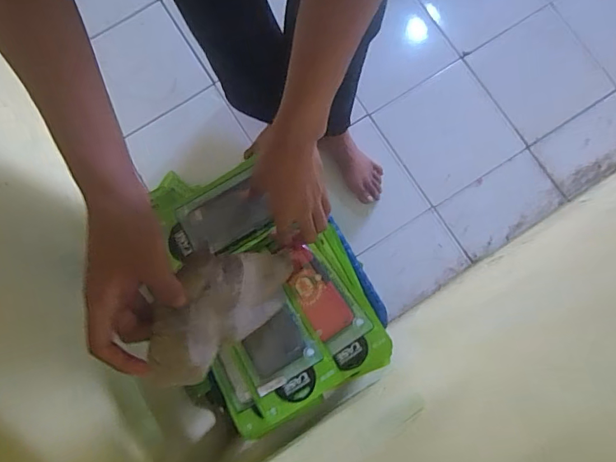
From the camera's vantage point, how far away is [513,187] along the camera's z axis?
1.17 m

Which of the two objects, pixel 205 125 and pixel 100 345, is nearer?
pixel 100 345

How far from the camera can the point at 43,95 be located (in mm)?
351

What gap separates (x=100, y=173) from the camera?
0.36 meters

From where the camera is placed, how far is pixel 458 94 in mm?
1246

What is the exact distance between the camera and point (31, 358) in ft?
1.75

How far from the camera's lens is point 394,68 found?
125.4cm

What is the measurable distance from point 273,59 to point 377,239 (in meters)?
0.50

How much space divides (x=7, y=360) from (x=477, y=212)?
3.381 feet

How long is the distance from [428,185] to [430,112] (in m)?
0.22

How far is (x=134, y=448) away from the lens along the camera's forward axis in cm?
61.2

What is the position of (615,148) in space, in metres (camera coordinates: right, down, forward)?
(0.806, -0.217, 1.175)

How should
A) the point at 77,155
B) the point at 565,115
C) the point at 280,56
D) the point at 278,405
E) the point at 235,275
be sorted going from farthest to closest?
the point at 565,115
the point at 280,56
the point at 278,405
the point at 235,275
the point at 77,155

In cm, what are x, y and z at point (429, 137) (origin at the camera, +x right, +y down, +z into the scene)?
(32.8, -25.4, 121.2)

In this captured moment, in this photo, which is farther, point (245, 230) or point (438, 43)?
point (438, 43)

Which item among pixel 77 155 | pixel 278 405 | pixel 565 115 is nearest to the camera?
pixel 77 155

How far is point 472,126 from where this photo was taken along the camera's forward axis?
1.22m

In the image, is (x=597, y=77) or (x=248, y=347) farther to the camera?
(x=597, y=77)

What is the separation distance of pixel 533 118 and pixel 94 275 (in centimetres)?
119.9

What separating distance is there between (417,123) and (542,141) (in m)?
0.33

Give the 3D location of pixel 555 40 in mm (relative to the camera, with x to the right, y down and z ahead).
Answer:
(684, -527, 1238)

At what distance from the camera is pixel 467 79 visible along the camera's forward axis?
124.9 centimetres

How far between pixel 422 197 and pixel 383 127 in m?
0.22
